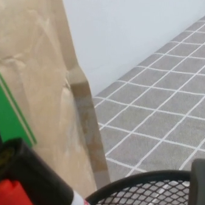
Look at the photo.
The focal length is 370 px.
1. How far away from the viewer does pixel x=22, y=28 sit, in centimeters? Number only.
15.2
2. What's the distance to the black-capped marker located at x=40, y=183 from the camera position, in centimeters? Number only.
12.2
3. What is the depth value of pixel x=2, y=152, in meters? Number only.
0.130
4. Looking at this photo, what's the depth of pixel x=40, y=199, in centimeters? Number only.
12.3
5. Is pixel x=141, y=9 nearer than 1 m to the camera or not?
yes
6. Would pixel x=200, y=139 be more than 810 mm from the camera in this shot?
no
